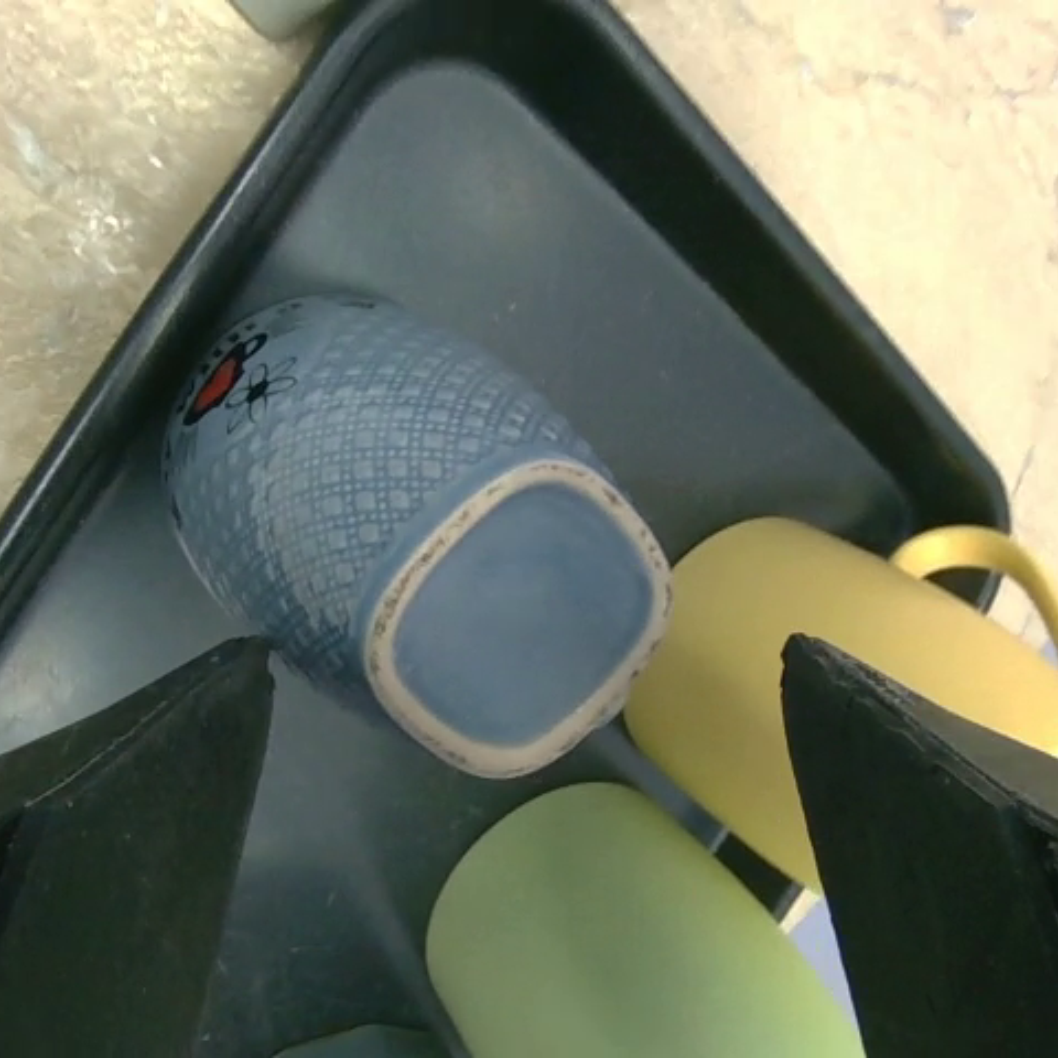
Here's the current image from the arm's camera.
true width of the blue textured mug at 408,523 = 5.4 centimetres
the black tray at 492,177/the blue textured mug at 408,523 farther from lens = the black tray
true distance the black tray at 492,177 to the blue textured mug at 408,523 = 10.1 centimetres
